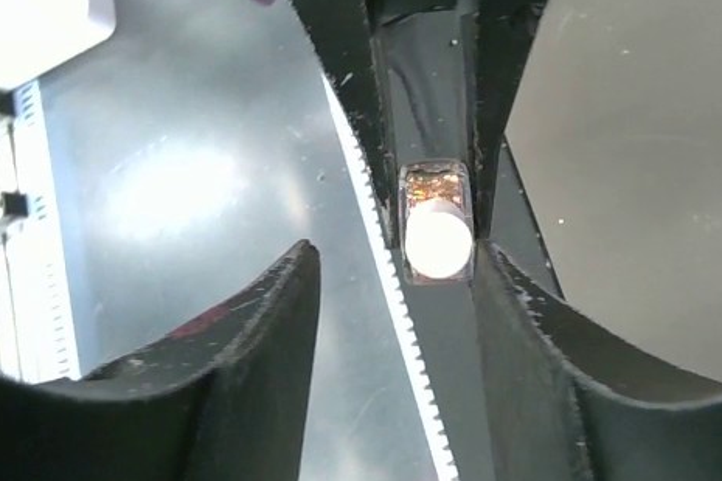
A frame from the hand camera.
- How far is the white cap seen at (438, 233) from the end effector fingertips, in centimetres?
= 1.2
